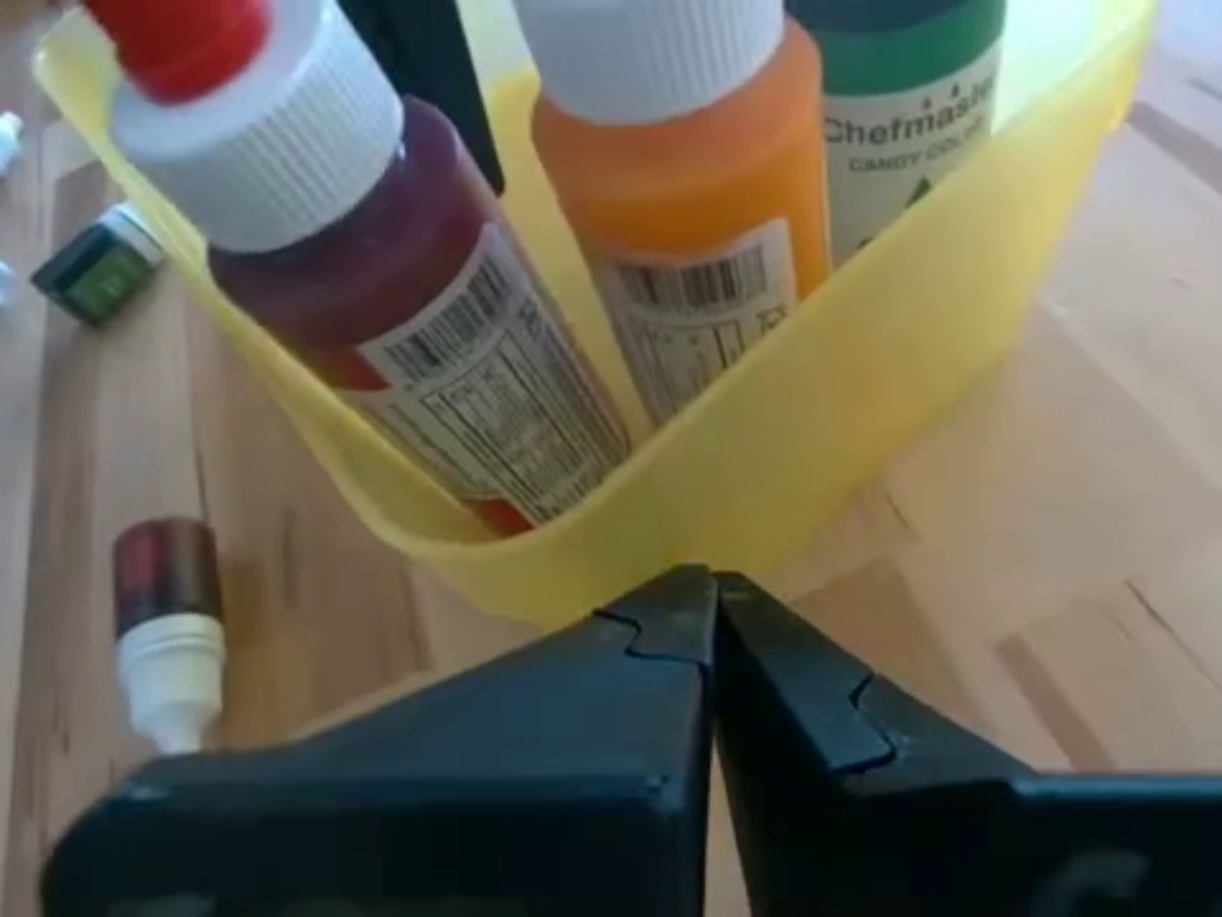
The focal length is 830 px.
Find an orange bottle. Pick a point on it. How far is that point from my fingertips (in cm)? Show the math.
Where the fingertips would meet: pixel (719, 601), depth ≈ 10.9 cm
Orange bottle: pixel (678, 113), depth ≈ 9.1 cm
Forward = object depth − fingertip depth = 9.1 − 10.9 = -1.8 cm
Right of the fingertips ≈ -0.6 cm
Down from the fingertips ≈ -5.7 cm
Total distance = √(forward² + right² + down²) = √((-1.8)² + (-0.6)² + (-5.7)²) = 6.0 cm
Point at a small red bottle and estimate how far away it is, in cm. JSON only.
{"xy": [322, 177], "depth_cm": 8.7}
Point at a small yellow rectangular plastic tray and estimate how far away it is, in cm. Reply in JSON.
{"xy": [721, 495], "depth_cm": 11.4}
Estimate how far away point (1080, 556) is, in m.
0.13
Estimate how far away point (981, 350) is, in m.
0.15
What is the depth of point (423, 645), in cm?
15.4
